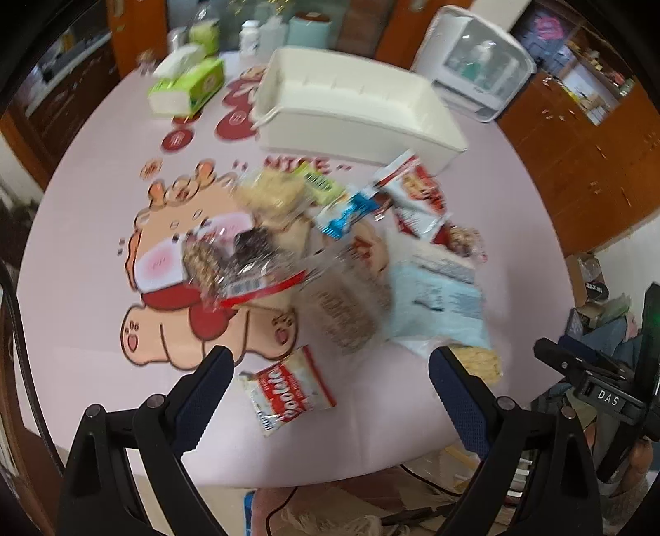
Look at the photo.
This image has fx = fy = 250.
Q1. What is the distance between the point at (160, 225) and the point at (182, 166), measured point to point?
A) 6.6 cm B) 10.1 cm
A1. B)

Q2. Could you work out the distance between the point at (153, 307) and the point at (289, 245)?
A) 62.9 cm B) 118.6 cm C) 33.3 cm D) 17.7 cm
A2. D)

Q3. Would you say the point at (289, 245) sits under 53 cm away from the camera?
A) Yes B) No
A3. A)

